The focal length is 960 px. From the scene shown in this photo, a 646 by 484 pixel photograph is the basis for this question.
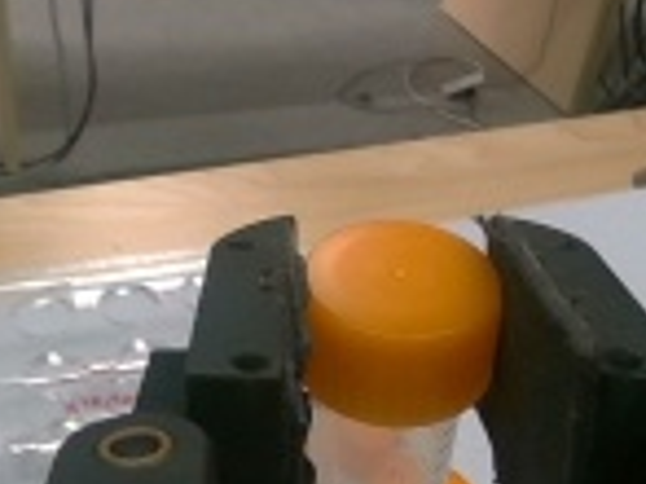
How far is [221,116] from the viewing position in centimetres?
186.1

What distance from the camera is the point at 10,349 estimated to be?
0.821 feet

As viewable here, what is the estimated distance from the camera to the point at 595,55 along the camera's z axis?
1892 mm

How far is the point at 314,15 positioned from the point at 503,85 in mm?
503

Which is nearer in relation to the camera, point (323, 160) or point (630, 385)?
point (630, 385)

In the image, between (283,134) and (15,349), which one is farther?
(283,134)

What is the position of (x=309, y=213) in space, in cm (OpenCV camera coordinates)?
(-0.7, -1.4, 46.9)

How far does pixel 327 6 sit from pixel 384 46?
24.2 centimetres

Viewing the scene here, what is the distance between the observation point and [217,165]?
1.71 m

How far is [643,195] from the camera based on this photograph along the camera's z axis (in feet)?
1.59

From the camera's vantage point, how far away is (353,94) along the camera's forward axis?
200.2 cm

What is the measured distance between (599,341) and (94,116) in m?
1.81

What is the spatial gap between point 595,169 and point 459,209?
0.10 m

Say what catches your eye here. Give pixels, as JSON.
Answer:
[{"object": "clear tube", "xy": [397, 332]}]

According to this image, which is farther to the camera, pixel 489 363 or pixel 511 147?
pixel 511 147

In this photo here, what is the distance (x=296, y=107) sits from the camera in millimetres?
1927

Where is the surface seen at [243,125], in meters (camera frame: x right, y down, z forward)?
(-0.153, -0.221, 1.838)

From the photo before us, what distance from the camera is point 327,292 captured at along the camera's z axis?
0.09 metres
